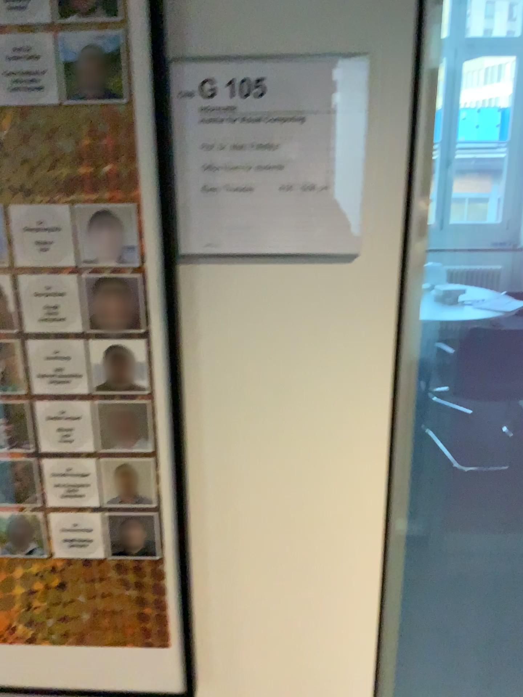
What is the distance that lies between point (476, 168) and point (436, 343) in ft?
4.99

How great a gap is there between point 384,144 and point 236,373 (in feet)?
1.05

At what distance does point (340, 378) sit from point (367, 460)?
12 cm

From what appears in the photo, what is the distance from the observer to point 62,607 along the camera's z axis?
0.82m

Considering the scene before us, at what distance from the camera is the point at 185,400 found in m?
0.75

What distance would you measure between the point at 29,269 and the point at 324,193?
1.17 feet

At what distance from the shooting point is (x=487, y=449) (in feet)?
11.3

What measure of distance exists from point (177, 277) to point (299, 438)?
0.85 feet

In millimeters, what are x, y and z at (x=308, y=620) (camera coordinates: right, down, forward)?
(69, 405, 843)

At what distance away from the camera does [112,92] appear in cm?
63

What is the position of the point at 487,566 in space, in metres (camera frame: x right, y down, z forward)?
(0.96, 0.95, 2.45)

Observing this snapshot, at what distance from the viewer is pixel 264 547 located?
0.81 m

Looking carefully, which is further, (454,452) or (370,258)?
(454,452)

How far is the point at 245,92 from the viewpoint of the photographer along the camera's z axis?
636 mm

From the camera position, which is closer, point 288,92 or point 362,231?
point 288,92

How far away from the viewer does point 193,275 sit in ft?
2.31

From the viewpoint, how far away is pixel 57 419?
2.43 ft

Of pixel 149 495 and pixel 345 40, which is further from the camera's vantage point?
pixel 149 495

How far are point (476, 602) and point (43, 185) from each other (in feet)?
7.44

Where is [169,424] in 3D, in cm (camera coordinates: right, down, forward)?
(-12, 11, 75)

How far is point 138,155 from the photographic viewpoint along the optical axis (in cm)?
64

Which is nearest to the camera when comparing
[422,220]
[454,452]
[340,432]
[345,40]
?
[345,40]

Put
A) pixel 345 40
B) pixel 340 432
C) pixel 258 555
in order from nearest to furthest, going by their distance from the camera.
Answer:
pixel 345 40
pixel 340 432
pixel 258 555
